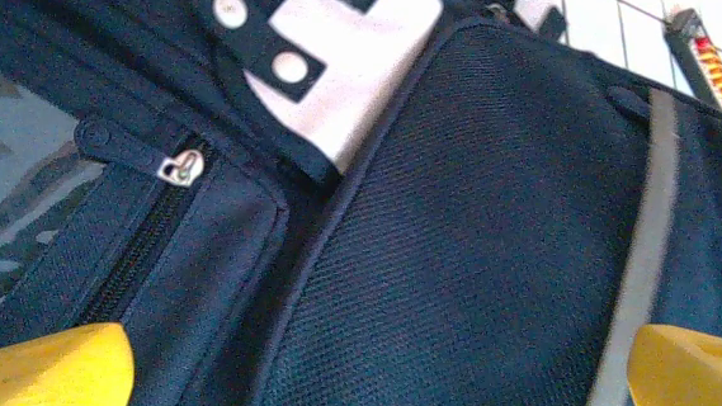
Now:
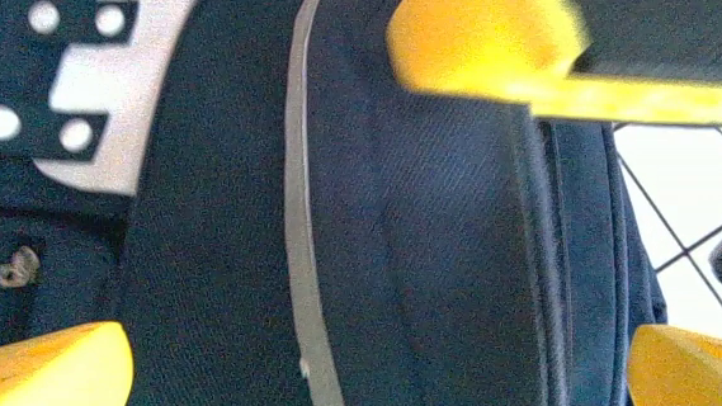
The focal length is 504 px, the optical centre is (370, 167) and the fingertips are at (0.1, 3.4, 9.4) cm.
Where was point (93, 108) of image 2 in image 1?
[314, 53]
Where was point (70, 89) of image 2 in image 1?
[295, 19]
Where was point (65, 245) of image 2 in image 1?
[243, 172]
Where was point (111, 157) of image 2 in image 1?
[314, 110]
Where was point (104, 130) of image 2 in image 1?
[317, 80]
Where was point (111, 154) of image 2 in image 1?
[315, 107]
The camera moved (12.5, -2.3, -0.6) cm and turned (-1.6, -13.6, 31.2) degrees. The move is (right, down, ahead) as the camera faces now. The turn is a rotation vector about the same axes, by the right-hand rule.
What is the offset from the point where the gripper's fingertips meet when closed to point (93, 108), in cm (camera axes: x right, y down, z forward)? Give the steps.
In image 1: (314, 53)
Lens distortion: small
With the camera's turn undone = (314, 53) rotated by (1.6, 13.6, -31.2) degrees = (374, 54)
Disparity in x = 374 - 93 = 281 px
Pixels from centre = 374 - 370 = 4 px
Depth = (focal length * move right - pixels from centre * move ahead) / disparity = (504 * 12.5 - 4 * (-0.6)) / 281 = (6300 - (-2.4)) / 281 = 6302.4 / 281 = 22.4 cm
Right of the camera ≈ -12.5 cm
Down from the camera ≈ -2.7 cm
From the fingertips = (right, down, depth) - fingertips = (-12.5, -2.7, 22.4) - (0.1, 3.4, 9.4) = (-12.6, -6.1, 13.0) cm
Between the fingers? no
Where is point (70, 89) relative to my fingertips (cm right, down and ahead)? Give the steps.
In image 1: (295, 19)
Lens distortion: small
With the camera's turn undone = (295, 19) rotated by (1.6, 13.6, -31.2) degrees = (341, 36)
Disparity in x = 341 - 70 = 271 px
Pixels from centre = 341 - 370 = -29 px
Depth = (focal length * move right - pixels from centre * move ahead) / disparity = (504 * 12.5 - (-29) * (-0.6)) / 271 = (6300 - 17.4) / 271 = 6282.6 / 271 = 23.2 cm
Right of the camera ≈ -14.0 cm
Down from the camera ≈ -3.7 cm
From the fingertips = (right, down, depth) - fingertips = (-14.0, -3.7, 23.2) - (0.1, 3.4, 9.4) = (-14.1, -7.1, 13.8) cm
Between the fingers? no
